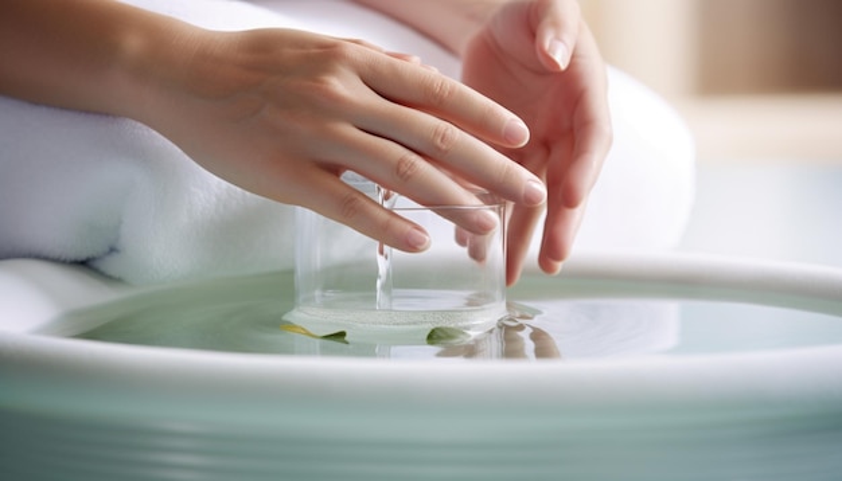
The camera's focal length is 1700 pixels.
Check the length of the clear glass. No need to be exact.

The true length of the clear glass, not its pixel size, is 9 cm.

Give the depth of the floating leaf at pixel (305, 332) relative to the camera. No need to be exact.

From the viewpoint of this photo, the floating leaf at pixel (305, 332) is 70 cm away.

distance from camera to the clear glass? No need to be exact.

The distance between the lens and the clear glass is 77 cm.

